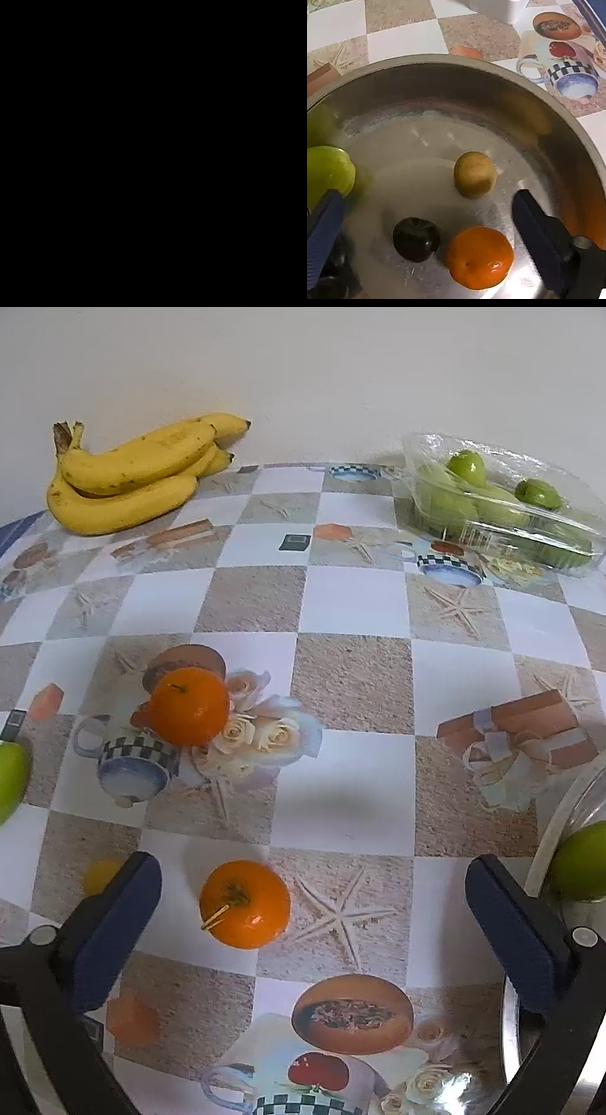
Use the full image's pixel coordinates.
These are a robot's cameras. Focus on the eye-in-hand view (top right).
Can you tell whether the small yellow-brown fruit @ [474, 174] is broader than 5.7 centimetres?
Nope.

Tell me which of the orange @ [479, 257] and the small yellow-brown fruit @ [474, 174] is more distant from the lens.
The small yellow-brown fruit.

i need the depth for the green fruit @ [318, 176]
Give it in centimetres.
13.4 centimetres.

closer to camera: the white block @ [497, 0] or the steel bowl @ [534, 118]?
The steel bowl.

